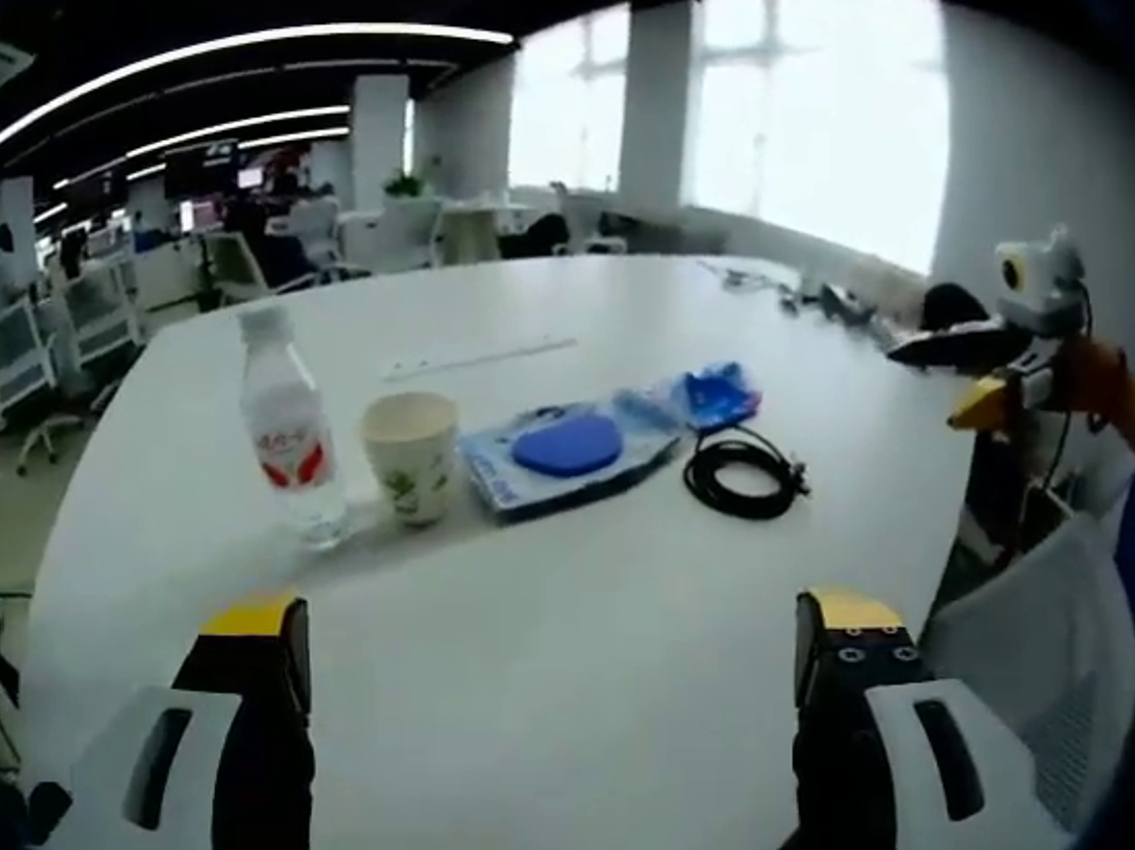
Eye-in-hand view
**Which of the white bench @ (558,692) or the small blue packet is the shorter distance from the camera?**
The white bench.

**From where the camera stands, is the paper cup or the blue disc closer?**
The paper cup.

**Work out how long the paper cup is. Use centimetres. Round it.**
10 centimetres.

